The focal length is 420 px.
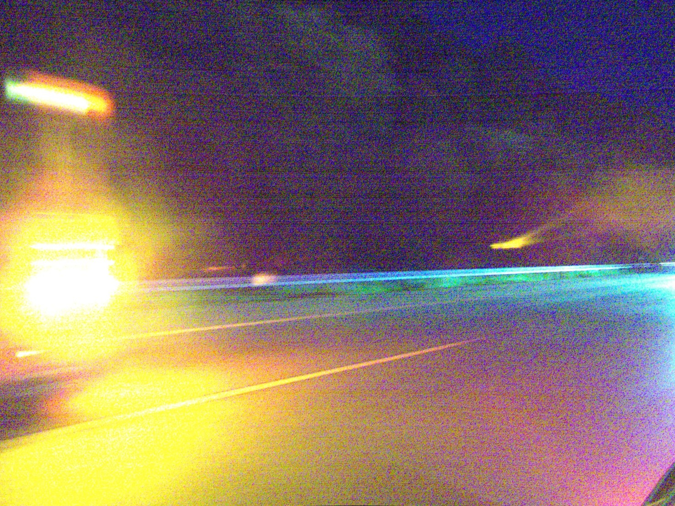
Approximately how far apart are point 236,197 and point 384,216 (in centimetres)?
823

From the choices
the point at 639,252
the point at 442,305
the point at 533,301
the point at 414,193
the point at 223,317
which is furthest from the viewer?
the point at 639,252

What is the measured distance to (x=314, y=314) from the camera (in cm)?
999

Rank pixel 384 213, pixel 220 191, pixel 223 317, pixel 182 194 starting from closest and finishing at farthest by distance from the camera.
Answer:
1. pixel 223 317
2. pixel 182 194
3. pixel 220 191
4. pixel 384 213

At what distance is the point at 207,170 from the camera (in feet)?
62.7

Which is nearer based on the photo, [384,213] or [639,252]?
[384,213]

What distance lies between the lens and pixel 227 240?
49.9 feet

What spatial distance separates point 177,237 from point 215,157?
623cm

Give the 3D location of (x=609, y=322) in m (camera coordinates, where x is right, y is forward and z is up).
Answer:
(5.91, 8.85, -1.45)

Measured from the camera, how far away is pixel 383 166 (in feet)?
78.2

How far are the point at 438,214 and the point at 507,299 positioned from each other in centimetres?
1318

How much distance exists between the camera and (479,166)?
1330 inches

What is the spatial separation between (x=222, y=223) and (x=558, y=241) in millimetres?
27180

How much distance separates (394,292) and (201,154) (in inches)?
393

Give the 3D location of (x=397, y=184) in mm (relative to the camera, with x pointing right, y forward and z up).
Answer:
(3512, 24455, 3887)

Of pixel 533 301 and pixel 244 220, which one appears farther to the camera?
pixel 244 220

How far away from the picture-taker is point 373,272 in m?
15.8

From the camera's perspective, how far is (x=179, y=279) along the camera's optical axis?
1163cm

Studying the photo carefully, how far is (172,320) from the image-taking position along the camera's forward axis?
921cm

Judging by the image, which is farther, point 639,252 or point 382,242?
point 639,252

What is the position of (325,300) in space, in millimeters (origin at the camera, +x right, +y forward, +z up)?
(-357, 12905, -1401)

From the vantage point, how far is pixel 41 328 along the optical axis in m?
4.21

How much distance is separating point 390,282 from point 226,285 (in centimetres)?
809
